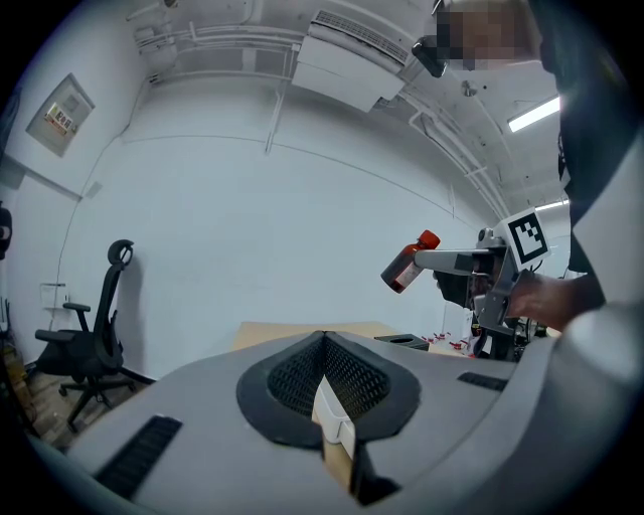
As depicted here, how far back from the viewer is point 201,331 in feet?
2.620

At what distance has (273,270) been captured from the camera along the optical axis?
0.995m

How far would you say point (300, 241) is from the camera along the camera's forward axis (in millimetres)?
1070

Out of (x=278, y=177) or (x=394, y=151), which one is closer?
(x=278, y=177)

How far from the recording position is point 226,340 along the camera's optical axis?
0.847m

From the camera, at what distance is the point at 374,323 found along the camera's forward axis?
43.32 inches

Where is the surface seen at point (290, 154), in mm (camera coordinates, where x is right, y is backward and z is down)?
(-273, -1098, -846)

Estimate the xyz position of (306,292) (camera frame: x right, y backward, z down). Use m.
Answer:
(-0.121, -1.054, 0.252)

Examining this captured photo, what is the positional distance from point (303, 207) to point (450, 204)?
2.205m

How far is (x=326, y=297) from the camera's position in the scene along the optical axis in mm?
1096

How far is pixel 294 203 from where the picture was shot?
1.078 m

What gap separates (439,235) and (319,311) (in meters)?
1.717

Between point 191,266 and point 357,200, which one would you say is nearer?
point 191,266

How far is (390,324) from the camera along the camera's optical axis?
1.269 meters

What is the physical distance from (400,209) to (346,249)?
2.599ft

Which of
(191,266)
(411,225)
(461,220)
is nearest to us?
(191,266)

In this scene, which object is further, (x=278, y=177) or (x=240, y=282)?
(x=278, y=177)

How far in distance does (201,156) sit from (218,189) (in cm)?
36.4

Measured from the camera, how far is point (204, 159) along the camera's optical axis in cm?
87.1

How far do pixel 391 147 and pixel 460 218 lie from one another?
157.1cm

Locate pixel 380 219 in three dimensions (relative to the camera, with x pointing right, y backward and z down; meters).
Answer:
(0.527, -1.324, -0.340)

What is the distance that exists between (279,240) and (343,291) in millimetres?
607

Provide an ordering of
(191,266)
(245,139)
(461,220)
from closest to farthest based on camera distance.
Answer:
1. (191,266)
2. (245,139)
3. (461,220)
